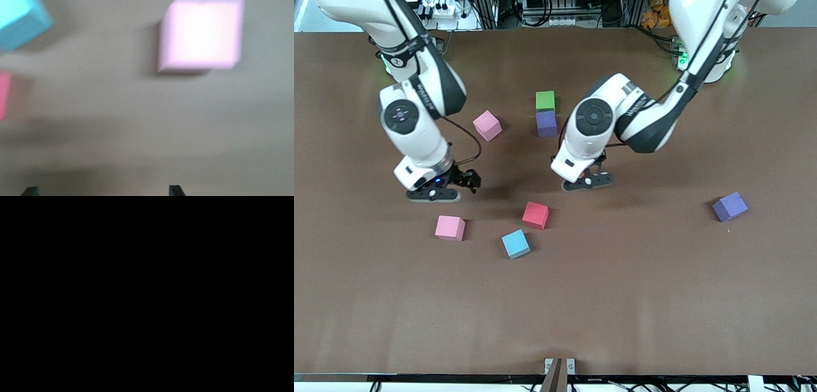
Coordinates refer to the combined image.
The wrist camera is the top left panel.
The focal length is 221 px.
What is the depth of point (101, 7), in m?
0.26
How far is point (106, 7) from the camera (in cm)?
26.2
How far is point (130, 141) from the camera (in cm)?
27.5
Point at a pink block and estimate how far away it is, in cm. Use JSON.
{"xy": [202, 33], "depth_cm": 20.4}
